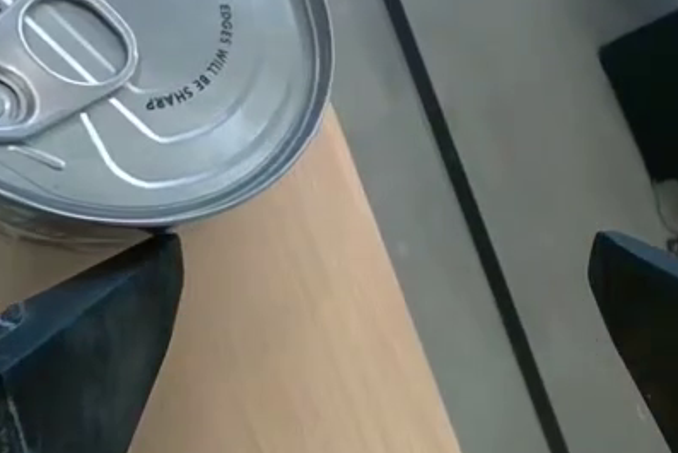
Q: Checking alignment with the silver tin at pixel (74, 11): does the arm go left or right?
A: Left
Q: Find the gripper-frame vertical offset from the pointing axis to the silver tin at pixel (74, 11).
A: Up: 4.8 cm
